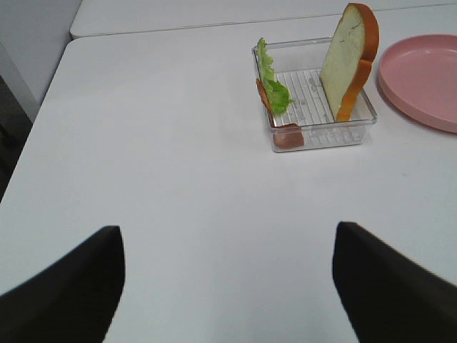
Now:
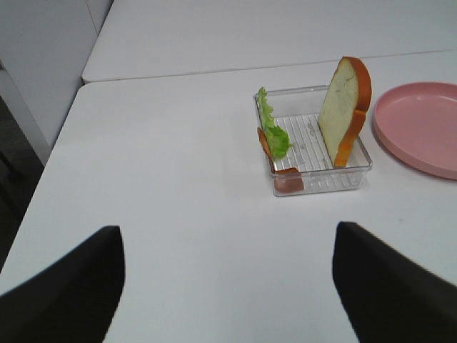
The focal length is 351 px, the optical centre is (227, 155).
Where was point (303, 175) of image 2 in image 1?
[304, 129]
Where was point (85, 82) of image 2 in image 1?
[74, 37]
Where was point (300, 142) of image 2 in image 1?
[300, 98]
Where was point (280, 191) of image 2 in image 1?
[279, 146]
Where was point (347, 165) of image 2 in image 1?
[350, 119]
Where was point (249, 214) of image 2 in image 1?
[247, 171]
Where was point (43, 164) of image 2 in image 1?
[33, 122]
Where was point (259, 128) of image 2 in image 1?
[258, 79]
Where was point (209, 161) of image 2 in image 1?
[205, 117]
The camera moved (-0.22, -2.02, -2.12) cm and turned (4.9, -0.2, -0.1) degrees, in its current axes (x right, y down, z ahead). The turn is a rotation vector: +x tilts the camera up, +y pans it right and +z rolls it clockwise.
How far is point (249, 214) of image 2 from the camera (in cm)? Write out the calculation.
In image 1: (247, 171)
Lens distortion: small
Without the rotation = (247, 171) rotated by (-4.9, 0.2, 0.1) degrees = (248, 201)
Shift in y = 201 - 214 = -13 px
Pixels from centre = 201 - 155 = 46 px
Depth = (focal length * move down - pixels from centre * move ahead) / shift = (351 * (-2.02) - 46 * (-2.12)) / (-13) = (-709.02 - (-97.52)) / (-13) = -611.5 / (-13) = 47.0 cm
